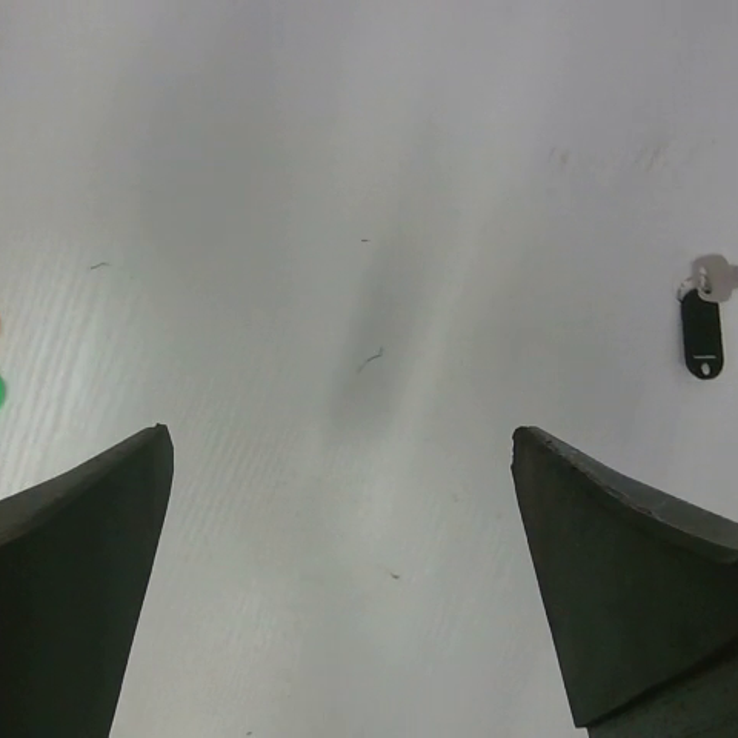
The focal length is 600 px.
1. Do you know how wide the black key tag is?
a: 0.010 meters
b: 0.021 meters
b
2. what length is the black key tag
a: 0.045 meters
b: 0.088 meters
a
